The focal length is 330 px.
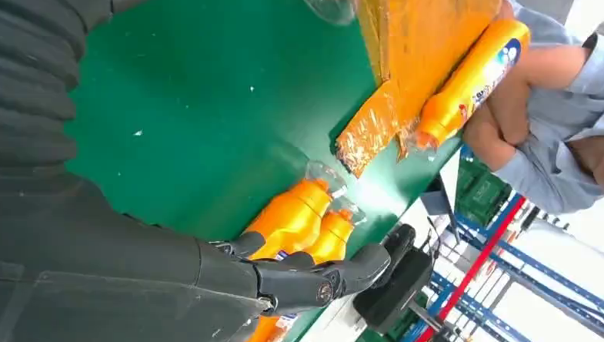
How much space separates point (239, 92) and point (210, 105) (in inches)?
1.24

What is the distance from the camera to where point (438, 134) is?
55.1cm

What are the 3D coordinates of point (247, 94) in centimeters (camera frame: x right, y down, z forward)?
(-5.2, -7.3, 32.0)

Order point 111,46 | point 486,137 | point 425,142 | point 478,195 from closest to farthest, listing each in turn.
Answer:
point 111,46 < point 425,142 < point 486,137 < point 478,195

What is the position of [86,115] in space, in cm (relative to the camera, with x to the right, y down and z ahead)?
(-15.2, -3.9, 23.4)

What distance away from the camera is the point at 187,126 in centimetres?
29.4

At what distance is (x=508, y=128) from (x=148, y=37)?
770 millimetres

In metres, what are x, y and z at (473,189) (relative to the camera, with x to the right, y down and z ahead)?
(1.159, 0.128, 2.230)

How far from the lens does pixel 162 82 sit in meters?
0.258

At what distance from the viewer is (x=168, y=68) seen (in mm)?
257

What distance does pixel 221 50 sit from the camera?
27.9cm

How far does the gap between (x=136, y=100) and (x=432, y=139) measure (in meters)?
0.458

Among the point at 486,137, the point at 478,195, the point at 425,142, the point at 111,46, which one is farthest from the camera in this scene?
the point at 478,195

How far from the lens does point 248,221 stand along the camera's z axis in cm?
42.3

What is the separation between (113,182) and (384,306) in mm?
799

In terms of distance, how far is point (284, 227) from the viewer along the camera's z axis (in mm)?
380

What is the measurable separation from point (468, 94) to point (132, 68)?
1.648 feet

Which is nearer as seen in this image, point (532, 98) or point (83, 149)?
point (83, 149)

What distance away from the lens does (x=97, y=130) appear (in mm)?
244

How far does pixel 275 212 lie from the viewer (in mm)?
386

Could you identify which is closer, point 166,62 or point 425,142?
point 166,62

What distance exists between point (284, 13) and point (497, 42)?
43.5 cm

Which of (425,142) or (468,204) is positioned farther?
(468,204)
